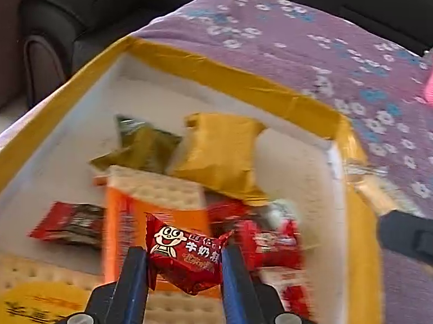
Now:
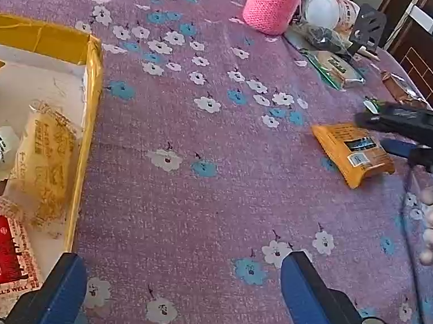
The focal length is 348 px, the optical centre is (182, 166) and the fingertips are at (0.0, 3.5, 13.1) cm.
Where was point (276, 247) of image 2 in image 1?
out of view
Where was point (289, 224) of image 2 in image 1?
out of view
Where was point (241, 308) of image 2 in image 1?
out of view
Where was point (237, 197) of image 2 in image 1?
out of view
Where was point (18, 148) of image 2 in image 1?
[310, 224]
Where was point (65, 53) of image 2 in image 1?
[314, 126]
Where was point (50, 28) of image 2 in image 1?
[305, 99]
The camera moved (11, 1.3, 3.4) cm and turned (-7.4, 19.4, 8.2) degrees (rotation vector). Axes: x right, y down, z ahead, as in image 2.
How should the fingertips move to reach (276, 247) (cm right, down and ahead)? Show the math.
Same point in image 1: out of view, so can't triangulate
Depth by eye ≈ 24.8 cm
Right of the camera ≈ 6.9 cm
Down from the camera ≈ 6.1 cm
Offset = (right, down, depth) - fingertips = (6.9, 6.1, 24.8) - (0.0, 3.5, 13.1) = (6.9, 2.6, 11.7) cm
Between the fingers? no
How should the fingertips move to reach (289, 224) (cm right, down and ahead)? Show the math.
Same point in image 1: out of view, so can't triangulate
Depth by eye ≈ 26.9 cm
Right of the camera ≈ 8.6 cm
Down from the camera ≈ 4.7 cm
Offset = (right, down, depth) - fingertips = (8.6, 4.7, 26.9) - (0.0, 3.5, 13.1) = (8.6, 1.2, 13.8) cm
Between the fingers? no
